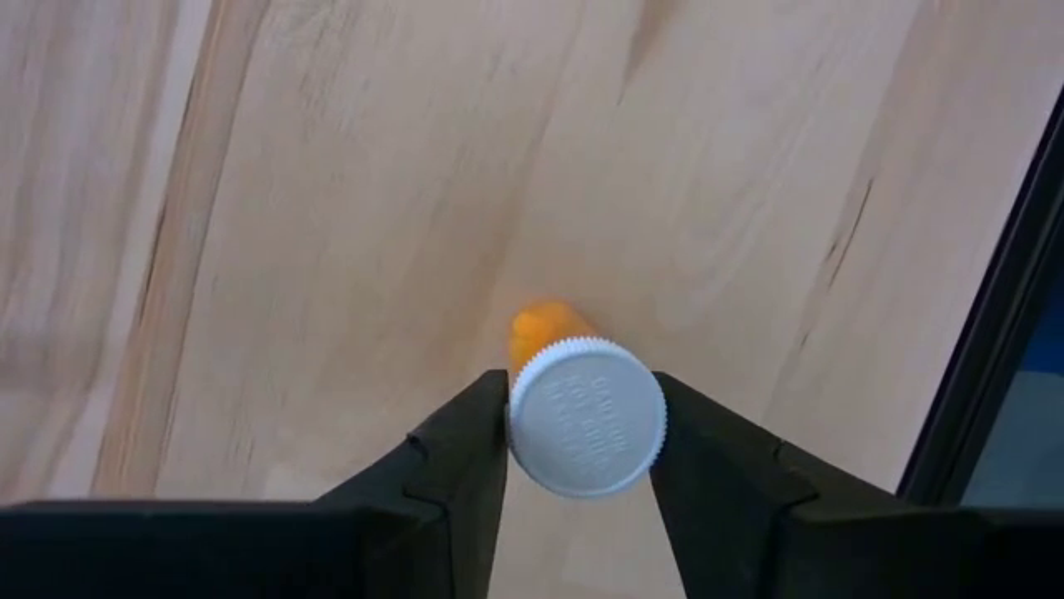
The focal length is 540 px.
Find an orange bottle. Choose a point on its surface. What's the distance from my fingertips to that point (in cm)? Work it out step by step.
Where the fingertips would meet: pixel (585, 398), depth: about 11.0 cm
Orange bottle: pixel (574, 408), depth: about 8.8 cm
Ahead = object depth - fingertip depth = 8.8 - 11.0 = -2.2 cm
Right of the fingertips: about -0.4 cm
Down from the fingertips: about -0.2 cm
Total distance = sqrt(ahead^2 + right^2 + down^2) = sqrt((-2.2)^2 + (-0.4)^2 + (-0.2)^2) = 2.2 cm
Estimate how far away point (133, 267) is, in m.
0.147
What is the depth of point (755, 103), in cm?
15.6
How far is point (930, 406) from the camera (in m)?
0.176
